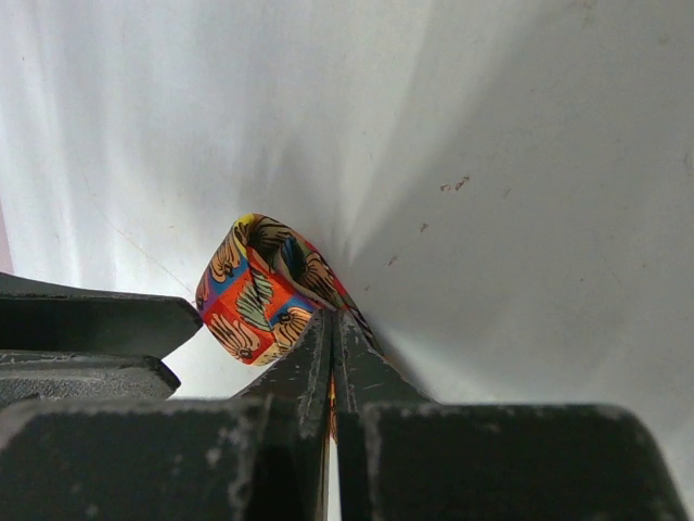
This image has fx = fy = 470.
- Point 509,275 vs point 343,224: is the first one farther from the camera? Yes or no?
= No
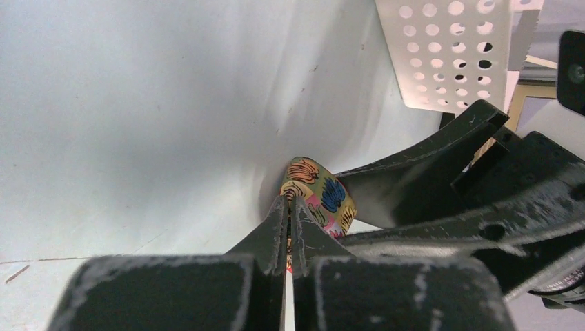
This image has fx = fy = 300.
- Point 291,162 vs point 276,207: is the first one farther from the camera? Yes or no?
= Yes
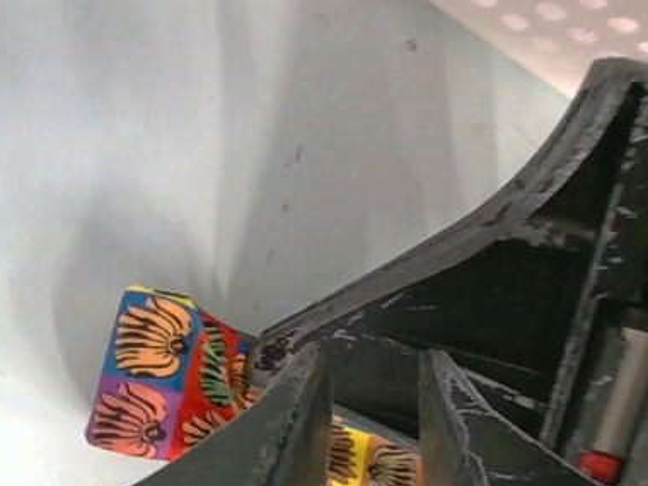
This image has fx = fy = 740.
- Point 543,401 vs point 454,205: is the first one farther from the camera? Yes or no?
= No
